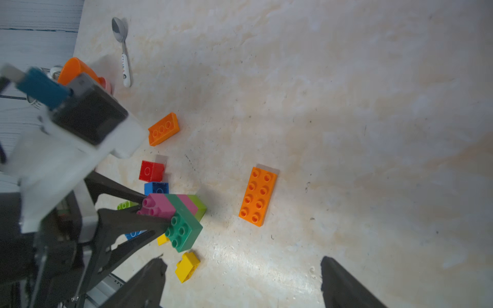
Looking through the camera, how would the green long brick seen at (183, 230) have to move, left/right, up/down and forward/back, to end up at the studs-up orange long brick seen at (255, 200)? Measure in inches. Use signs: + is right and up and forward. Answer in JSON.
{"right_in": 3.2, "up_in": 1.0, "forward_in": 0.9}
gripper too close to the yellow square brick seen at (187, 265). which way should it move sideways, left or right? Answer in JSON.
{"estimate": "right"}
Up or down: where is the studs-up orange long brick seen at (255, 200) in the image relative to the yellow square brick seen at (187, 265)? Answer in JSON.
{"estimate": "up"}
